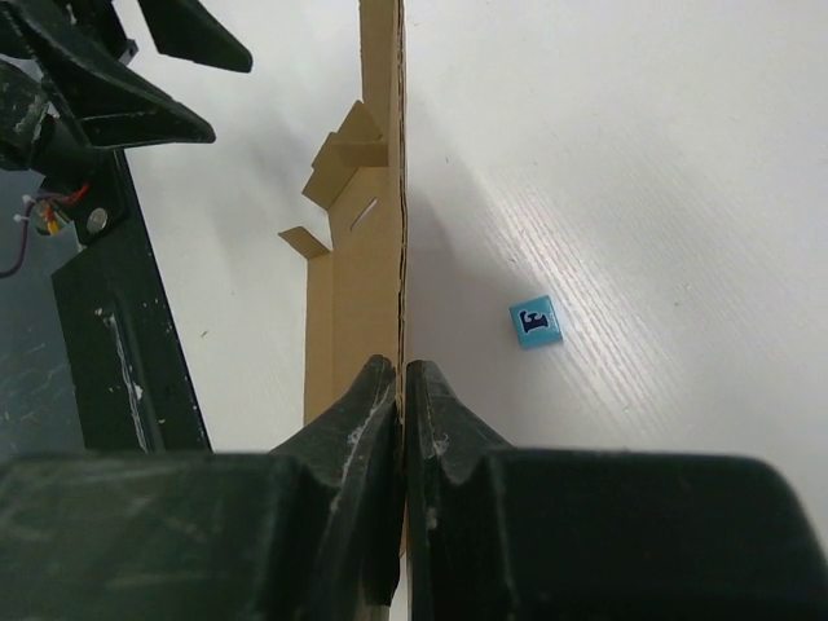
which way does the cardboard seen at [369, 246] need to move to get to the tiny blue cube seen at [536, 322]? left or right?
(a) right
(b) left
a
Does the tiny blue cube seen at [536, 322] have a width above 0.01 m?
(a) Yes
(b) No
a
